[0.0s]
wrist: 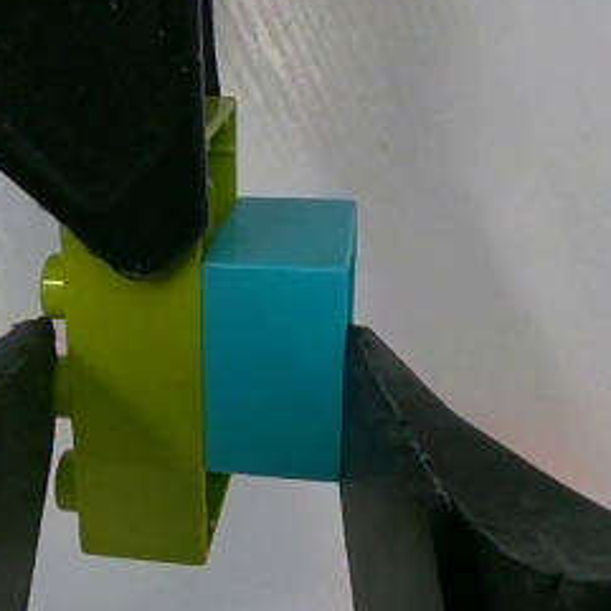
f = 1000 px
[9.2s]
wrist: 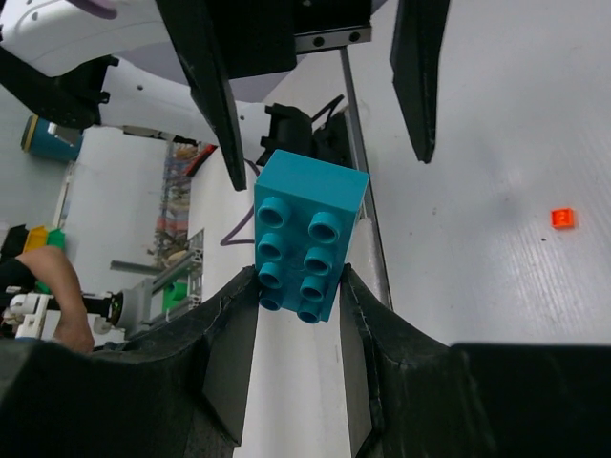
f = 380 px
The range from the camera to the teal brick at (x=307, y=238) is 4.6 inches.
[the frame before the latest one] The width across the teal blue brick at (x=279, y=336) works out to 0.7 inches.
